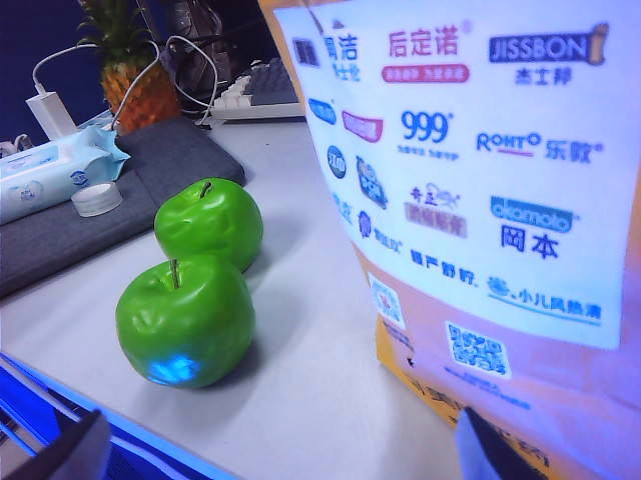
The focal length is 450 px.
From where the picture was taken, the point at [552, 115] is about 0.088m away.
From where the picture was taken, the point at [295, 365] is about 0.282m away.
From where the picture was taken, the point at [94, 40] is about 0.644m away.
